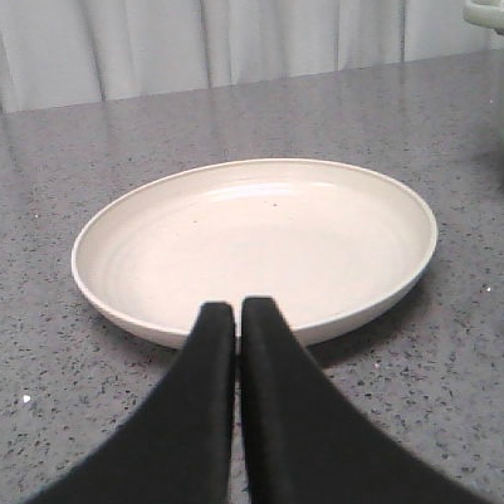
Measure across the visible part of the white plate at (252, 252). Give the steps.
Physical size ≈ 18.1 cm
Endpoints: (72, 256), (435, 249)
Size in the image = √((435 − 72)² + (256 − 249)²) = 363 px
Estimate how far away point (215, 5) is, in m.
0.729
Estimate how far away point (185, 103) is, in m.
0.676
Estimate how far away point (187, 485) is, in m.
0.062
